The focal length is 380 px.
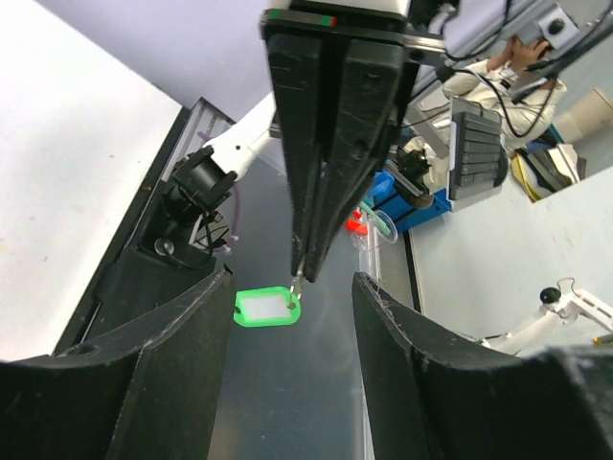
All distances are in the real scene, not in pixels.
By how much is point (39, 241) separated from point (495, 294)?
7.415 feet

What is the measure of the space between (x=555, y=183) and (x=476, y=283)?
30.38 inches

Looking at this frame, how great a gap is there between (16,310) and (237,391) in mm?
301

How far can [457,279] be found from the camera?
2.401 m

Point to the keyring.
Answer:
(268, 307)

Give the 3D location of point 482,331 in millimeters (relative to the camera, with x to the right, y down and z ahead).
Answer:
(1015, 552, 2137)

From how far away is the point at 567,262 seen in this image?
6.491 feet

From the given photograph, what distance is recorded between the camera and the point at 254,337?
0.623 metres

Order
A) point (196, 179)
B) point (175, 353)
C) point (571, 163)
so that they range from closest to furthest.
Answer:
1. point (175, 353)
2. point (196, 179)
3. point (571, 163)

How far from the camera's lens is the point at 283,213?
2.718ft

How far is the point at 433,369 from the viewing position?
2.24 inches

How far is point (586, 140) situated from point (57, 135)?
2.943 metres

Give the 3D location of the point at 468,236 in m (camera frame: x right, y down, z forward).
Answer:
(1.087, 0.013, 2.482)

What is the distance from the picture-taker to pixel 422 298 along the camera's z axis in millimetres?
2543

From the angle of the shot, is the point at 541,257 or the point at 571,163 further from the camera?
the point at 571,163

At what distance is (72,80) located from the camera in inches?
23.63

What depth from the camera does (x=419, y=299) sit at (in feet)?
8.427

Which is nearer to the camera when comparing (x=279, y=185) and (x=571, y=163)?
(x=279, y=185)
